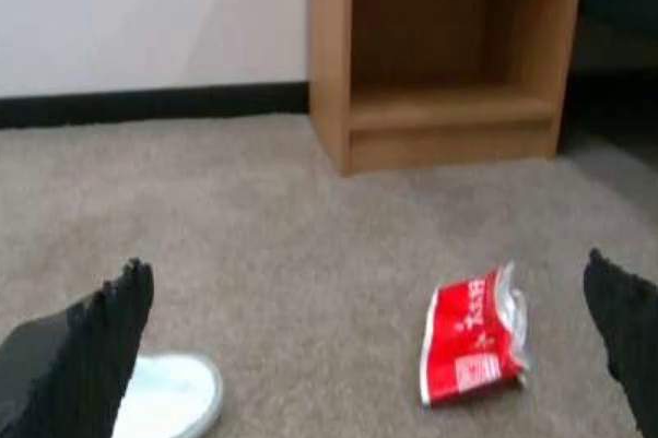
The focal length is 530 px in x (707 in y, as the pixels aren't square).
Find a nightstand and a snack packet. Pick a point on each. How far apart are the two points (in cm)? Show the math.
Nightstand: pixel (449, 33), depth ~ 112.8 cm
Snack packet: pixel (472, 335), depth ~ 50.3 cm
Gap in the image plane ~ 45.1 cm
Depth gap = 112.8 - 50.3 = 62.5 cm
Total distance = sqrt(gap in the image plane**2 + depth gap**2) = sqrt(45.1**2 + 62.5**2) = 77.1 cm
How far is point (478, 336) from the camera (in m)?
0.50
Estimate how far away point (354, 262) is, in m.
0.67
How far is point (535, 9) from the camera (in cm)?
94.3
